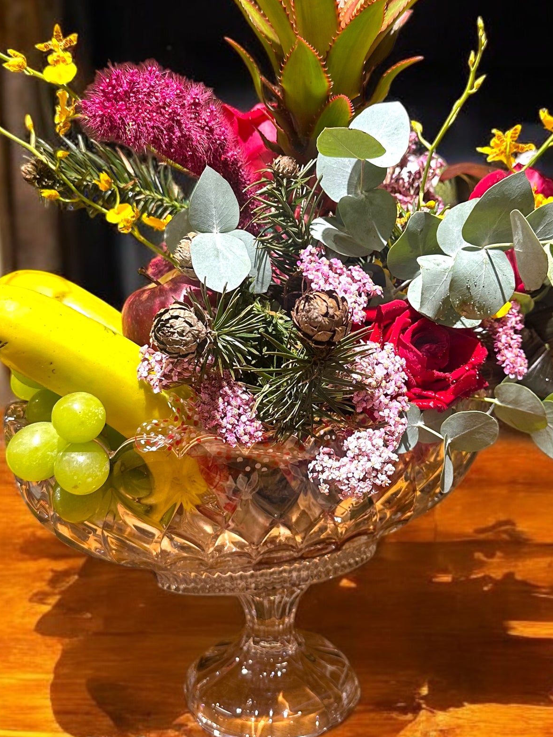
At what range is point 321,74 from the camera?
62 centimetres

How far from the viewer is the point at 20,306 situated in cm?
60

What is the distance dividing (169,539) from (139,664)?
162 mm

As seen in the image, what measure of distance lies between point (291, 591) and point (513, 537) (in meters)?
0.25

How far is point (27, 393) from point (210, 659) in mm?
204

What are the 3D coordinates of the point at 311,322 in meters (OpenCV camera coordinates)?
(0.02, -0.02, 0.54)

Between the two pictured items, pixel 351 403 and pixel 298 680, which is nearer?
pixel 351 403

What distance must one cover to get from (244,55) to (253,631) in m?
0.35

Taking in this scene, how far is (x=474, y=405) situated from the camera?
62 cm

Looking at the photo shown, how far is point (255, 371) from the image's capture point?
0.57 meters

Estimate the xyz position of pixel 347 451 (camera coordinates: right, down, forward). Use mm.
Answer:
(35, 40, 576)

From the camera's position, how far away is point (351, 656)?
75 centimetres

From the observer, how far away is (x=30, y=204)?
1980 millimetres

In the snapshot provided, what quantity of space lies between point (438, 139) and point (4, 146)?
146 centimetres

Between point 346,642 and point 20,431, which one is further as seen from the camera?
point 346,642

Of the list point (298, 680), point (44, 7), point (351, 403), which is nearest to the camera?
point (351, 403)

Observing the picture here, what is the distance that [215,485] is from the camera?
600 millimetres

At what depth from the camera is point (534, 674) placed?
28.5 inches

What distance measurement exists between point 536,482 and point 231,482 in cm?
47

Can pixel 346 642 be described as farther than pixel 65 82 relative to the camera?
Yes

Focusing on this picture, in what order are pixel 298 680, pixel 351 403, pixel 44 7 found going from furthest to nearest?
1. pixel 44 7
2. pixel 298 680
3. pixel 351 403

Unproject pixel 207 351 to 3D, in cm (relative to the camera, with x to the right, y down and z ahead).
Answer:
(-3, -1, 56)

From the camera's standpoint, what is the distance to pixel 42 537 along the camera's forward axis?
0.92 m
